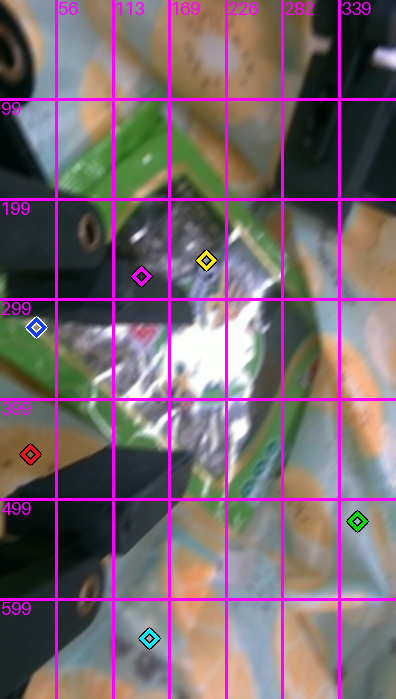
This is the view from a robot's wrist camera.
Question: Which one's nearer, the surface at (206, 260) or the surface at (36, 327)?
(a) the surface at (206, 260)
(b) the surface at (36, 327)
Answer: b

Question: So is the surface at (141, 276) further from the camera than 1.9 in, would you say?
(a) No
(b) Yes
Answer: b

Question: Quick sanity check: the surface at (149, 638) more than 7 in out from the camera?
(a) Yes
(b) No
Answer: b

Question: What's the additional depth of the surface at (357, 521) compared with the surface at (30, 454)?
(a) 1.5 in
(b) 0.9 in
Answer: b

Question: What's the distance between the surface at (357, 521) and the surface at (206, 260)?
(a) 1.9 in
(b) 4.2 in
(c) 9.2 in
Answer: b

